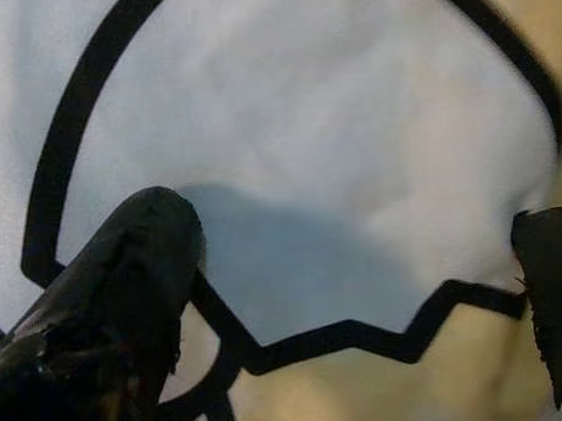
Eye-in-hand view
> Please report the distance between the lens and the fabric near column 335, row 157.
10.5 cm
> Please report the distance between the lens and the point at column 185, row 392.
11.3 cm
> Please report the distance between the lens and the point at column 365, row 168.
10.5 cm
> Please report the distance between the lens and the point at column 436, row 9.
10.0 cm
> Please report the distance between the lens and the point at column 293, row 203.
10.8 cm
> Please report the distance between the lens and the point at column 20, row 136.
10.2 cm
